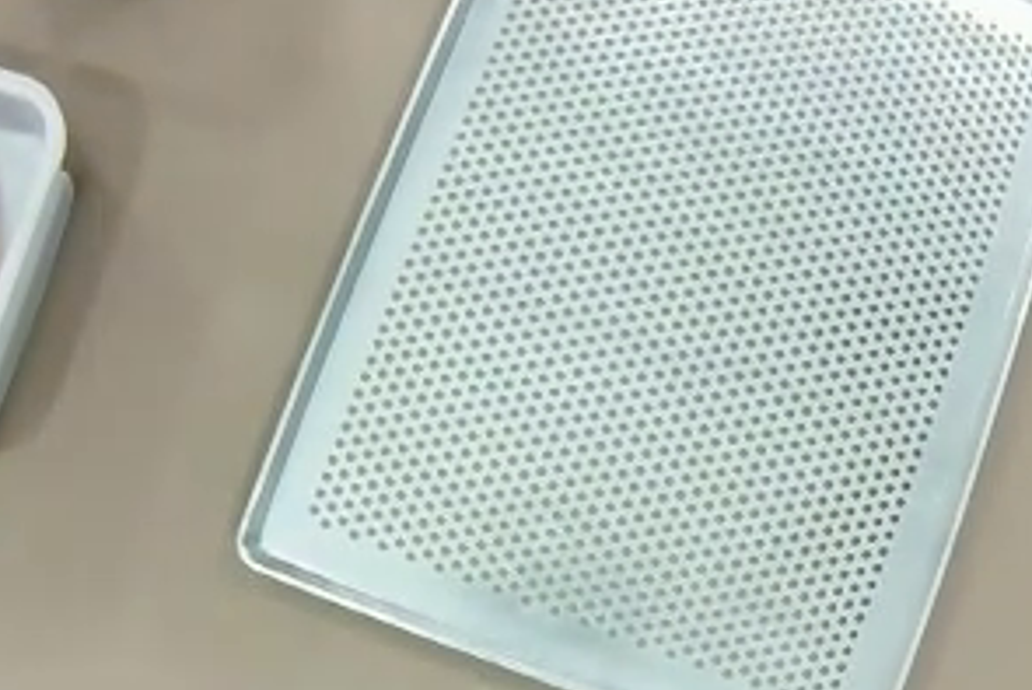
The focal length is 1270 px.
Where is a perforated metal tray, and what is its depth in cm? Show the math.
Location: (634, 429)
Edges: (383, 170), (994, 403)
Apparent span = sqrt((994 - 383)**2 + (403 - 170)**2) = 654 px
True span ~ 30.8 cm
Distance = focal length * true span / apparent span = 1270 * 30.8 / 654 = 59.8 cm
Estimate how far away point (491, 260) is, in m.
0.579
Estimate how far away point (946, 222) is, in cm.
58.7
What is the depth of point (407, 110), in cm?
57.2
